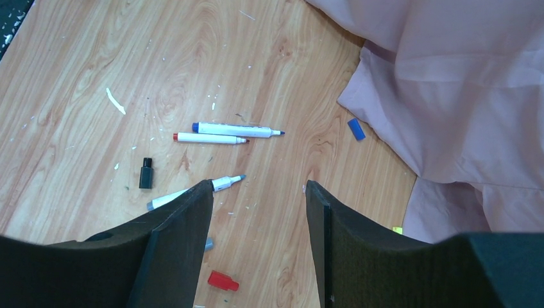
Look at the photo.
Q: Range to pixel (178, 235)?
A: 93 mm
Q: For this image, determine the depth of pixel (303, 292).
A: 337 mm
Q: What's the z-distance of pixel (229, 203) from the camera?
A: 324 mm
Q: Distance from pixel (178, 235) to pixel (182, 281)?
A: 18 mm
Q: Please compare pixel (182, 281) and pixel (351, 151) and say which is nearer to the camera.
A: pixel (182, 281)
